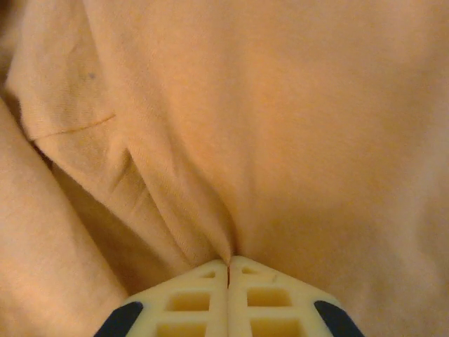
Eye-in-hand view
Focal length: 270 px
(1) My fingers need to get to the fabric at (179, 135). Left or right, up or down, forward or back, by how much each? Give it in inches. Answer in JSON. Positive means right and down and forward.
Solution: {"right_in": -0.6, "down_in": -1.7, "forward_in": 0.6}
